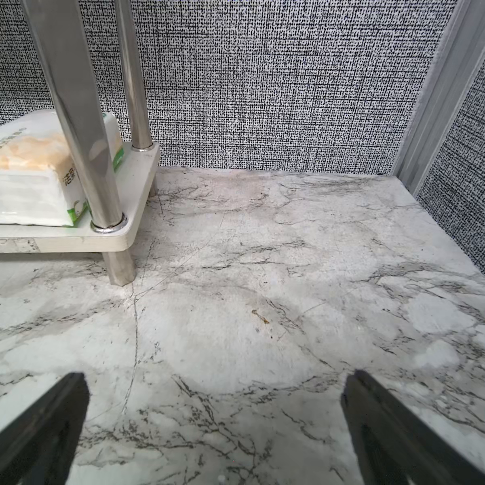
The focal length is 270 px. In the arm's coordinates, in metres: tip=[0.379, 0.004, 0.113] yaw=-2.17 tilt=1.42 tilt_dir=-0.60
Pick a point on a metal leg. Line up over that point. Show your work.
Metal leg: at (119, 261)
Going straight down, the gripper lands: below the image
Offset right in the image ~ -0.090 m
Offset up in the image ~ 0.142 m
Image right, in the arm's axes = (cos(yaw), sin(yaw)) = (cos(-2.17), sin(-2.17)) = (-0.564, -0.826)
Image up, in the arm's axes = (-sin(yaw), cos(yaw)) = (0.826, -0.564)
Move = offset right * image right + offset up * image up = -0.090 * (-0.564, -0.826) + 0.142 * (0.826, -0.564) = (0.168, -0.006) m
New position = tip + move = (0.379, 0.004) + (0.168, -0.006) = (0.547, -0.002) m
Length of the move = sqrt(0.168**2 + (-0.006)**2) = 0.168 m
Lined up before the move (within 0.02 m)? 0.168 >= 0.02, so no
